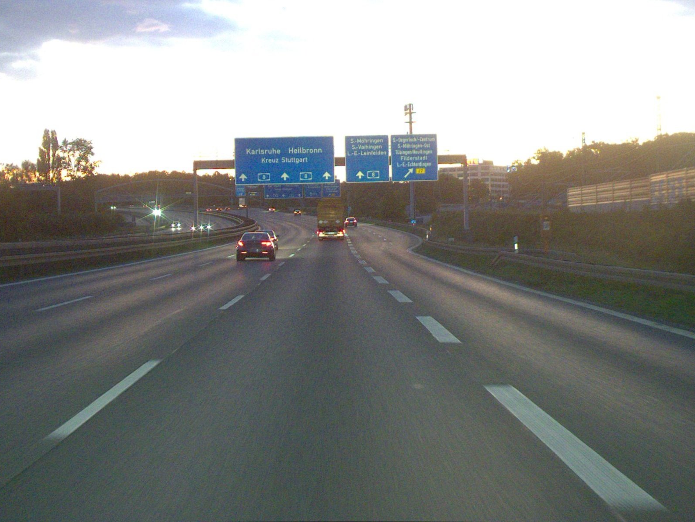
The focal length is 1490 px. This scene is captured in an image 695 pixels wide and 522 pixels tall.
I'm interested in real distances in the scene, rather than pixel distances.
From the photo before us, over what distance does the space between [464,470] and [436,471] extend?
235mm

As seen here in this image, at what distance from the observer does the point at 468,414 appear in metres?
12.3

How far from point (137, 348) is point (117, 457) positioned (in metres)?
8.85

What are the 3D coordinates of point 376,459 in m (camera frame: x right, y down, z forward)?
(0.19, 1.31, 9.89)

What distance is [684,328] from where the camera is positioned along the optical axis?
2289 cm

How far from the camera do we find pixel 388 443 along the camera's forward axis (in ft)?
34.9

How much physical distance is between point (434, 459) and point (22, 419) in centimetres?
384

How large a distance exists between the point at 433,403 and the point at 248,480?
168 inches

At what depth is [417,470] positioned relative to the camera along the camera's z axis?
9.51 meters

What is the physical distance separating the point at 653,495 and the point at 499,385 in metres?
6.06

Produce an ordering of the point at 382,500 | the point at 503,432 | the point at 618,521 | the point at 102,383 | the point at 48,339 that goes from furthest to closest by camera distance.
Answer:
the point at 48,339, the point at 102,383, the point at 503,432, the point at 382,500, the point at 618,521

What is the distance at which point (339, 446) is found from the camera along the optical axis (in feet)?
34.2

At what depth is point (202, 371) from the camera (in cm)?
1572

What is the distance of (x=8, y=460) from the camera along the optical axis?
9729 millimetres

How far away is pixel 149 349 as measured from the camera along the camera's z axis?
1863 cm

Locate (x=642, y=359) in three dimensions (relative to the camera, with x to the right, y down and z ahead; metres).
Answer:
(3.48, 1.16, 17.58)

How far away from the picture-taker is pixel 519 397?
44.5 ft

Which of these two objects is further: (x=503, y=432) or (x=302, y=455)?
(x=503, y=432)

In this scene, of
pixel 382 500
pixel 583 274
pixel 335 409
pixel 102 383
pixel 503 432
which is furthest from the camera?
pixel 583 274

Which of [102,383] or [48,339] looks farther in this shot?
[48,339]

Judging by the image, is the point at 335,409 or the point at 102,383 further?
the point at 102,383

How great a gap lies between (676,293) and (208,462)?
20156mm

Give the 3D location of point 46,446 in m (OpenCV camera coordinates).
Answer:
(-2.12, 1.30, 10.49)
